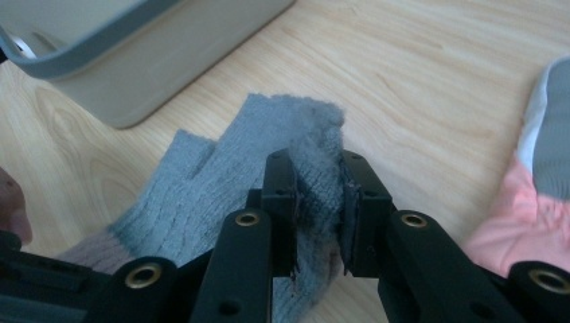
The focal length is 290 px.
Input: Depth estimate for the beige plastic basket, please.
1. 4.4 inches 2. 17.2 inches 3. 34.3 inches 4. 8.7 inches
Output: 4
